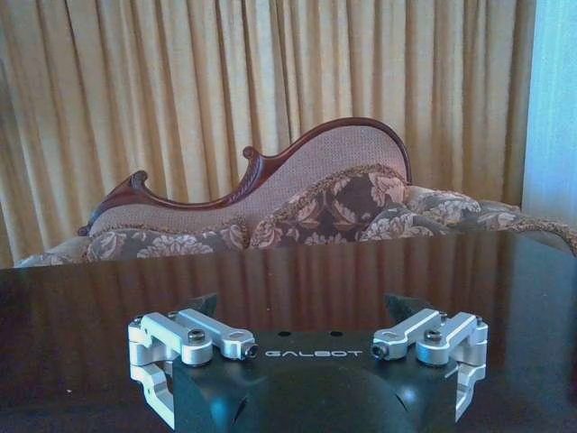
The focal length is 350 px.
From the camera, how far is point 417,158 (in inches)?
93.51

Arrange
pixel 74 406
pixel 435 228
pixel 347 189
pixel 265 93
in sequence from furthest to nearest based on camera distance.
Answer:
pixel 265 93 → pixel 347 189 → pixel 435 228 → pixel 74 406

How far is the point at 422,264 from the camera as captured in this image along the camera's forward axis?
53.5cm

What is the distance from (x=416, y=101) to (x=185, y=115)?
149.5cm

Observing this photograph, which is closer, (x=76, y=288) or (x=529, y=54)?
(x=76, y=288)

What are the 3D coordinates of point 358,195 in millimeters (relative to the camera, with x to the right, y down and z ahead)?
(319, -98, 1524)

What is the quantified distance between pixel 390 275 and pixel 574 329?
8.29 inches

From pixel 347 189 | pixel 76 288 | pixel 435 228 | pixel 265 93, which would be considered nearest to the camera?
pixel 76 288

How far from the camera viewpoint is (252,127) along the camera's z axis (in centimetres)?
223.1

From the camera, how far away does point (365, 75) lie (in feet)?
7.394

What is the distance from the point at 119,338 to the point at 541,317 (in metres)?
0.460

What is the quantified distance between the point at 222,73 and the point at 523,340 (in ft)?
7.177

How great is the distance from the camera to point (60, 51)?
2111 mm

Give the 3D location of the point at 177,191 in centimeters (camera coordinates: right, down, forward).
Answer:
(-71.0, -17.4, 232.8)

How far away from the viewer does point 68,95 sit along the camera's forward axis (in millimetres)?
2165

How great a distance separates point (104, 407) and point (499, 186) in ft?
8.989

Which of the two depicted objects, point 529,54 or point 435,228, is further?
point 529,54

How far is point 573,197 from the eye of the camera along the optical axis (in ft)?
5.459

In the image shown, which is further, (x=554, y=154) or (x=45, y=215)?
(x=45, y=215)

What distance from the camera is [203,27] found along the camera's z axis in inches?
83.45

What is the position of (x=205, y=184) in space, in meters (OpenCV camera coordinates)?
(-0.520, -0.220, 2.308)

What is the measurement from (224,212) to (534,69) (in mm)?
1793

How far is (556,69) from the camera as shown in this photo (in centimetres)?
172.0
